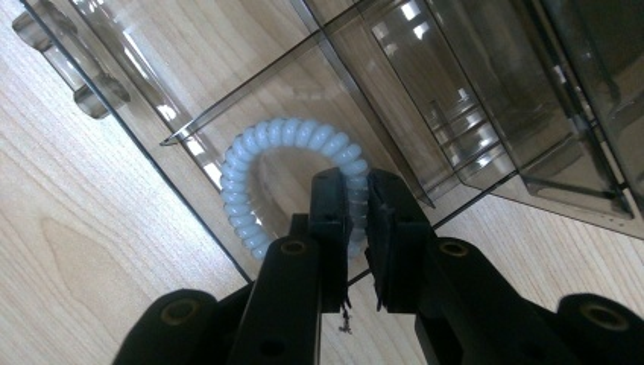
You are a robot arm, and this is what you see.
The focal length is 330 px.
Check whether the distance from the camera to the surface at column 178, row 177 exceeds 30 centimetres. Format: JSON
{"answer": false}

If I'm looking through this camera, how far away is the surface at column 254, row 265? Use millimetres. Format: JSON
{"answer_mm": 137}

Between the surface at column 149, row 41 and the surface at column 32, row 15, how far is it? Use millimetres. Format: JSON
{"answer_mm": 33}

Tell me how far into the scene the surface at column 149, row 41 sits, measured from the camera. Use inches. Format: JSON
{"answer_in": 4.6}

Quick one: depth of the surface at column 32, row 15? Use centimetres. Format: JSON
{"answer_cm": 9.0}

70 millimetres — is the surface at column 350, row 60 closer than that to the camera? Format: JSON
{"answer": false}

